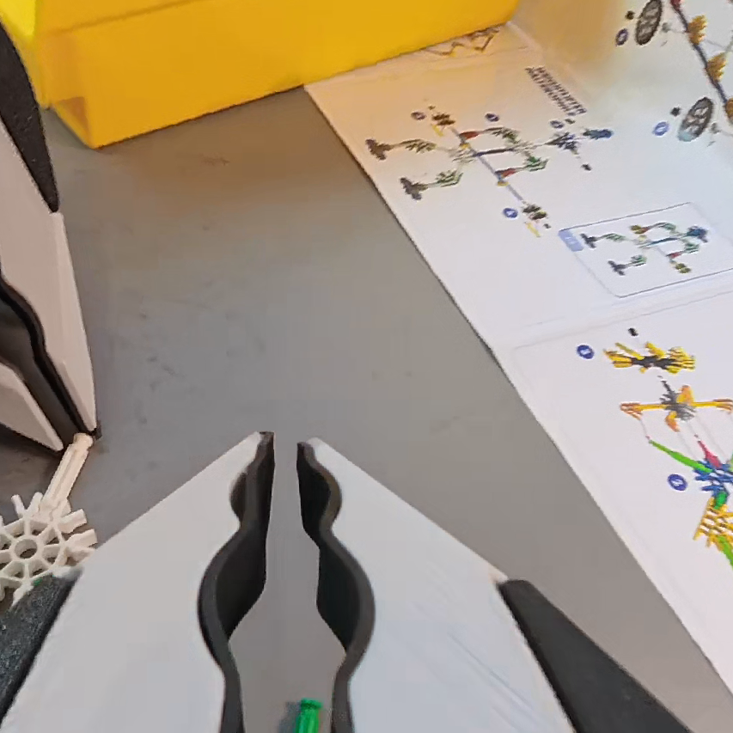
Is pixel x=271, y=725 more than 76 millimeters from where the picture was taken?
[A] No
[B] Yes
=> [B]
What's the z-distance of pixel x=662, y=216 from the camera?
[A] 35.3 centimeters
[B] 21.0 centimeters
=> [A]
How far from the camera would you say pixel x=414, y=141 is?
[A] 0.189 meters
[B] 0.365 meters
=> [B]
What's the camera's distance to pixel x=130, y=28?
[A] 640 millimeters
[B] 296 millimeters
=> [B]
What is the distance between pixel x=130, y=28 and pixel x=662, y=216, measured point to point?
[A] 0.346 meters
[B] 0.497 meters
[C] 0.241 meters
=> [C]
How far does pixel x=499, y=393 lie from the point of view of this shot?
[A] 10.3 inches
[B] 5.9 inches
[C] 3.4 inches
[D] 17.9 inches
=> [A]
